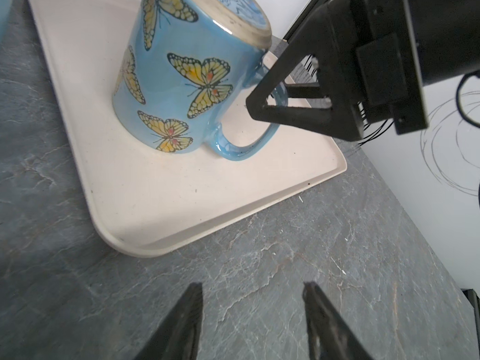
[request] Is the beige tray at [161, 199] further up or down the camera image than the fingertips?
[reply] In the camera image, the beige tray at [161, 199] appears further up.
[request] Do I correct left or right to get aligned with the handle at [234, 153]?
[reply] The handle at [234, 153]? left.
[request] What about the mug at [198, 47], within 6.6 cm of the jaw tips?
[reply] No
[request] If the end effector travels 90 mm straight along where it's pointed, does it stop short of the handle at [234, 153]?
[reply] Yes
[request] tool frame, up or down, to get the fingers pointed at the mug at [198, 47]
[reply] It's up in the gripper's frame.
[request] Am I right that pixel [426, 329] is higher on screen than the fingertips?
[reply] No.
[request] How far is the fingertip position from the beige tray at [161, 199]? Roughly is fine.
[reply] Something like 4 in.
